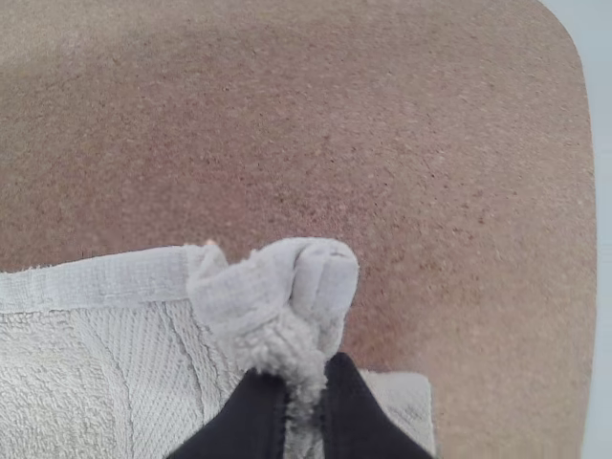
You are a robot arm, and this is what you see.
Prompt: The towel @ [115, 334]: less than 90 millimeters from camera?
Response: nope

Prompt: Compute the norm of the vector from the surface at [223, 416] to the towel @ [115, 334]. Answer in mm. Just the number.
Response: 96

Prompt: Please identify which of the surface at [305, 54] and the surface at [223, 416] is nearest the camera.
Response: surface at [223, 416]

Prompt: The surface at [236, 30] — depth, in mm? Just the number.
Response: 184

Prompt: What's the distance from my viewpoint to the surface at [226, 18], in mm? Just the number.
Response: 184

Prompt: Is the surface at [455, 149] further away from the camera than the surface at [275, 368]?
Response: yep

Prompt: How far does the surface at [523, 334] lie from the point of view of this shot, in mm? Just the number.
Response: 185

